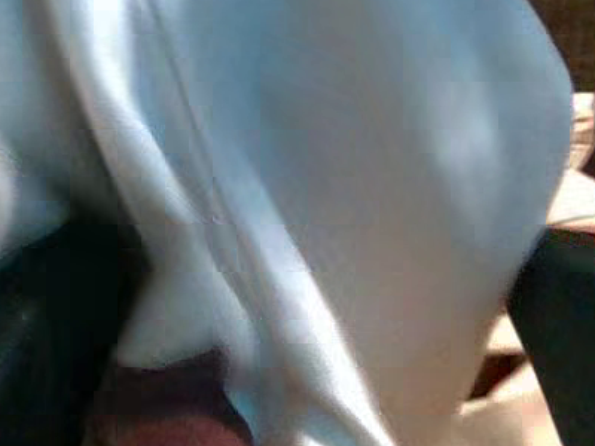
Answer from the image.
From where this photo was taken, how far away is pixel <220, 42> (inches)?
3.1

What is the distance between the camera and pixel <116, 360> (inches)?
3.2

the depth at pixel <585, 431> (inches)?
3.3

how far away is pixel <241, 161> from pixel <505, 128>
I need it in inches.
1.5

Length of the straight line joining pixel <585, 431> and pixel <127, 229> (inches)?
2.6

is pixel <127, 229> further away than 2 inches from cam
Yes.

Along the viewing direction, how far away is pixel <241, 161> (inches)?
3.2

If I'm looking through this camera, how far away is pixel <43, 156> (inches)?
2.9

